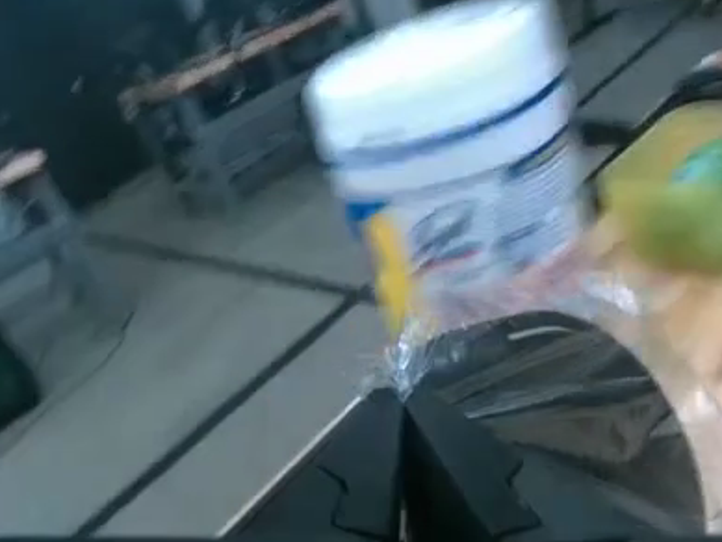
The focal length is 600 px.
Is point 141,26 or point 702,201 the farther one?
point 141,26

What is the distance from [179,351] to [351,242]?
2.974 ft

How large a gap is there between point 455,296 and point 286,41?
3861 mm

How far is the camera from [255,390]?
6.615 ft

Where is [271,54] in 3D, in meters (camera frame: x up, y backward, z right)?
(1.343, -3.799, -0.559)

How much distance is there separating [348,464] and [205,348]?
2428 mm

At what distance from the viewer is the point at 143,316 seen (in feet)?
9.398

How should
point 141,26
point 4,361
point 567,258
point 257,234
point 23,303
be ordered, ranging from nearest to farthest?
point 567,258, point 4,361, point 257,234, point 23,303, point 141,26

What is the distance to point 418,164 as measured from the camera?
235 mm

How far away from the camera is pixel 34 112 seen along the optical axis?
145.58 inches

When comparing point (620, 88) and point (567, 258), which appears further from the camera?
point (620, 88)

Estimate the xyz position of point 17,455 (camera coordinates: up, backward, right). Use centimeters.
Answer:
(-69.1, -217.8, -128.7)

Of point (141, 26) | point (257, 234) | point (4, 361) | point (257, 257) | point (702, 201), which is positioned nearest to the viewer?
point (702, 201)

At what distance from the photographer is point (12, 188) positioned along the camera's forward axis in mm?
2783

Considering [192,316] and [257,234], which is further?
[257,234]

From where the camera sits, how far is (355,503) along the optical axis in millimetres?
63

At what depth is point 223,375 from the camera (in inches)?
85.38

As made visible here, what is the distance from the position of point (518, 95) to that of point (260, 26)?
3909 millimetres

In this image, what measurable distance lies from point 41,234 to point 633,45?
341.8 cm

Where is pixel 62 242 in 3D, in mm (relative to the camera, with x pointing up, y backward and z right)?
(139, -2896, -1456)

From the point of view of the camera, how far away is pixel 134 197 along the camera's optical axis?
484.6 centimetres

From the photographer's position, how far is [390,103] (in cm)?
22.8
